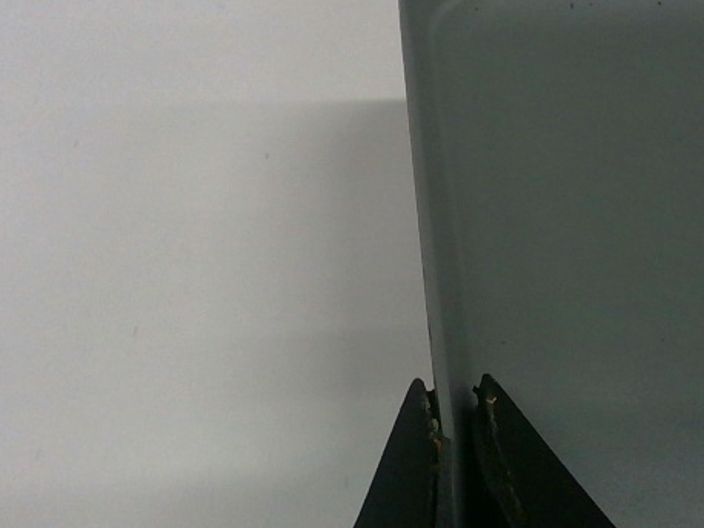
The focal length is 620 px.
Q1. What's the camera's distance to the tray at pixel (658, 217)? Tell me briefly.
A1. The tray at pixel (658, 217) sits 124mm from the camera.

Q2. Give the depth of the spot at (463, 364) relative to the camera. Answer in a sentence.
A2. The distance between the lens and the spot at (463, 364) is 107mm.

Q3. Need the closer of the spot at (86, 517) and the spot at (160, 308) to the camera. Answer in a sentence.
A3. The spot at (86, 517) and the spot at (160, 308) differ in depth, and the closer of them is the spot at (86, 517).

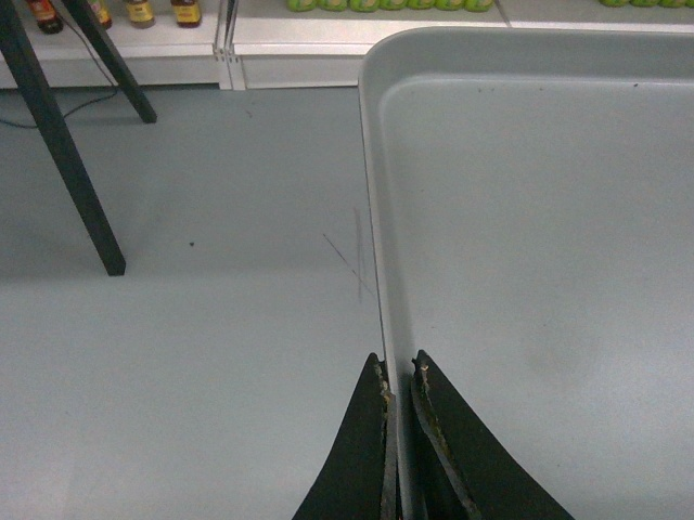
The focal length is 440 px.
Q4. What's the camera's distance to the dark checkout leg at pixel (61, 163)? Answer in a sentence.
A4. The dark checkout leg at pixel (61, 163) sits 861mm from the camera.

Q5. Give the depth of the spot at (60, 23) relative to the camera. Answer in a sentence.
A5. The distance between the lens and the spot at (60, 23) is 1309mm.

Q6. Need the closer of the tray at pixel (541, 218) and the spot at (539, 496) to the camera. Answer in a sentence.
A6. The tray at pixel (541, 218) and the spot at (539, 496) differ in depth, and the closer of them is the spot at (539, 496).

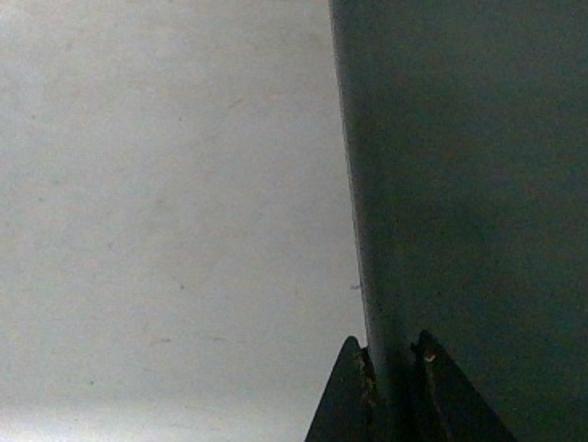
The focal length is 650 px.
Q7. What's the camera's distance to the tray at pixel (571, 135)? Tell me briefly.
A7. The tray at pixel (571, 135) sits 130mm from the camera.

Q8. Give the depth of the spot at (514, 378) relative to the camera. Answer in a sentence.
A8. The distance between the lens and the spot at (514, 378) is 103mm.

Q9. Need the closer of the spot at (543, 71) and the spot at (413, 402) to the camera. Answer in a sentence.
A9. The spot at (543, 71) and the spot at (413, 402) differ in depth, and the closer of them is the spot at (413, 402).

